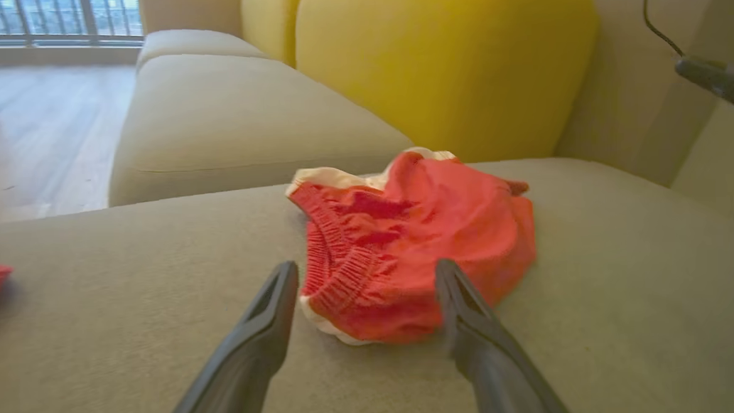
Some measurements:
Prompt: How far off is pixel (178, 349) from the garment at (421, 254) in centimetres? A rough figure will do. Digits only.
Response: 16

Prompt: How much farther into the scene does pixel (543, 8) lie than pixel (32, 360) in centimetres? A rough figure will do. Digits only.
Response: 45

Prompt: how far apart pixel (295, 11) and pixel (543, 8)
Measure in centimetres. A rough figure will do. Digits only.
Response: 119

